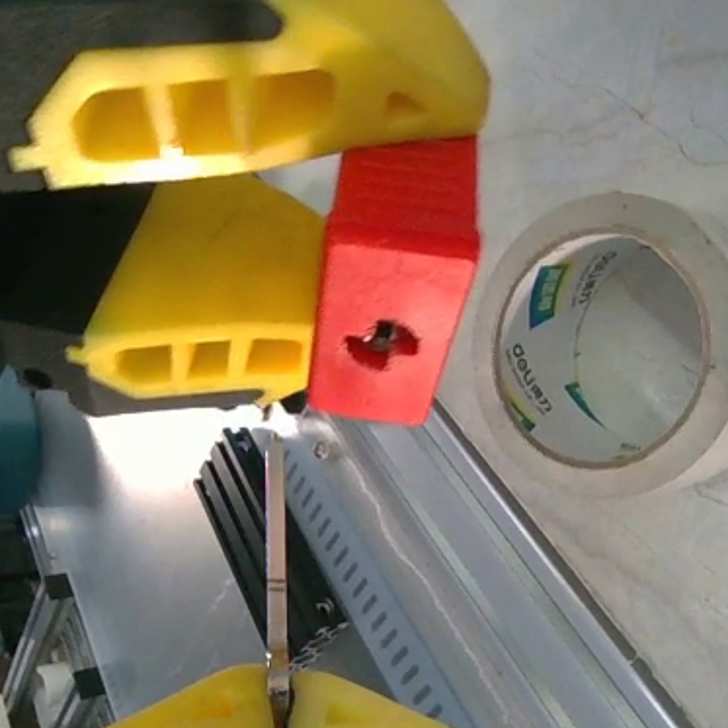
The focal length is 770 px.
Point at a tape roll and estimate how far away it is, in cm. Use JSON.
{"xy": [609, 406], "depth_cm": 30.2}
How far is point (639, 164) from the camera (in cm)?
28.8
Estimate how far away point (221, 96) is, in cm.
10.3
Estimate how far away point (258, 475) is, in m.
0.49
